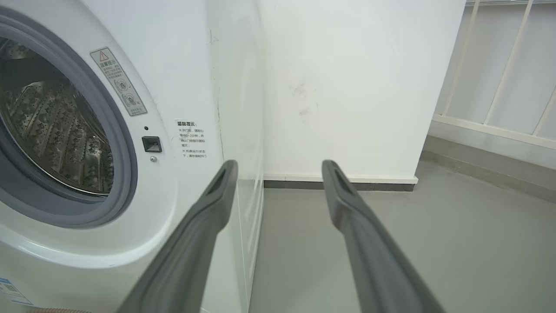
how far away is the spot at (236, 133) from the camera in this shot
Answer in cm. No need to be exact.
34 cm
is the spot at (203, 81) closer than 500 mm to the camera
yes
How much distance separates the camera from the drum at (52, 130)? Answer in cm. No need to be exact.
55 cm
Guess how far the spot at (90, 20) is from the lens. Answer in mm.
217 mm
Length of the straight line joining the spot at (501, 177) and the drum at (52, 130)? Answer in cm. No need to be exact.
178 cm
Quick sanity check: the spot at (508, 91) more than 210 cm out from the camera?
no
